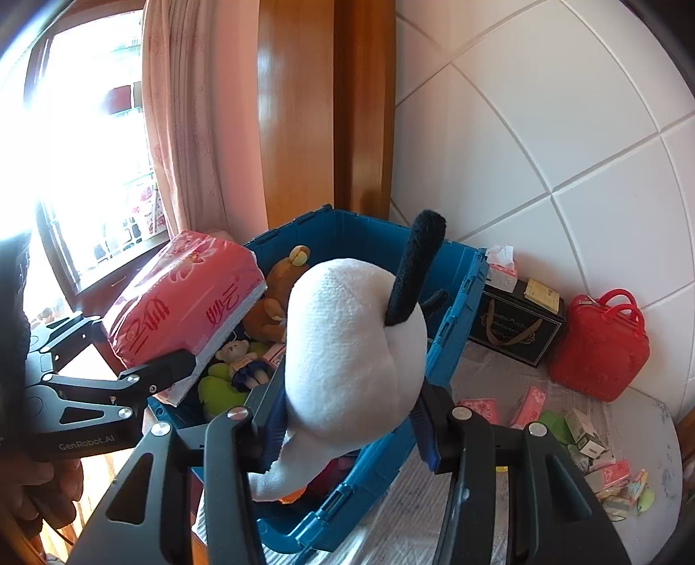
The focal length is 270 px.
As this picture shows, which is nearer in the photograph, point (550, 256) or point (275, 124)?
point (550, 256)

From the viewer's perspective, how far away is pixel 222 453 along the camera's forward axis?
55 millimetres

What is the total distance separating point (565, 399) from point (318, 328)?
0.78 meters

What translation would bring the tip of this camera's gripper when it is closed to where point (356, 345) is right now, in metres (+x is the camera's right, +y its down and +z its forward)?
(0.002, -0.021, -0.052)

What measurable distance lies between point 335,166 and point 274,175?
0.25 metres

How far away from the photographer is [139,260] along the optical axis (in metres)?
1.05

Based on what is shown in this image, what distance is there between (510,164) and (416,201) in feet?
0.98

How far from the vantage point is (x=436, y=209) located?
0.70 metres

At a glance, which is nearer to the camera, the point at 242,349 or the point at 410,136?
the point at 242,349

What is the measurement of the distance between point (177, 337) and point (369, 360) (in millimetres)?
128

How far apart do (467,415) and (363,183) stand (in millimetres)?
693

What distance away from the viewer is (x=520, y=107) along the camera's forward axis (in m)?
0.41

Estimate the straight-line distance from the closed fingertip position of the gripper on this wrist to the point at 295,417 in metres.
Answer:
0.05

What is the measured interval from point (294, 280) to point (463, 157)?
0.52m

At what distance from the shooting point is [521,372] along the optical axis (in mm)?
593

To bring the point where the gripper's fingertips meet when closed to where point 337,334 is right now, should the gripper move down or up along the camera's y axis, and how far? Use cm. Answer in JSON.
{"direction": "up", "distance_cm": 2.4}

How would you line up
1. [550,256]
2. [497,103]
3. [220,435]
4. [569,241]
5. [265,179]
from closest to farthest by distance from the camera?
[220,435] → [497,103] → [569,241] → [550,256] → [265,179]

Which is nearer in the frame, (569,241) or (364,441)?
(364,441)

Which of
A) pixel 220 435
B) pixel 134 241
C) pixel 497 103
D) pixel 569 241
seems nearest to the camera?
pixel 220 435

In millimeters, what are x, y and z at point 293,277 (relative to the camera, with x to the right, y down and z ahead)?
(-99, -29, 484)

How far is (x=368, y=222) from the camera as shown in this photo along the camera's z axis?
0.62 metres

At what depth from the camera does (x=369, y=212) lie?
0.72m

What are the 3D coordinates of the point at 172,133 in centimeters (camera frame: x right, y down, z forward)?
(-73.9, -67.5, 78.8)

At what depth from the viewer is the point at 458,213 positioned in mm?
667

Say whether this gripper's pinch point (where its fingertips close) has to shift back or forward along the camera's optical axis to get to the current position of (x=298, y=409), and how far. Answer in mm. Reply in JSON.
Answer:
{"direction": "back", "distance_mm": 45}

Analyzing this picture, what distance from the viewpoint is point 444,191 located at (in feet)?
2.16

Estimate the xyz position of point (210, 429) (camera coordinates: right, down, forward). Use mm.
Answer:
(-41, 41, 65)
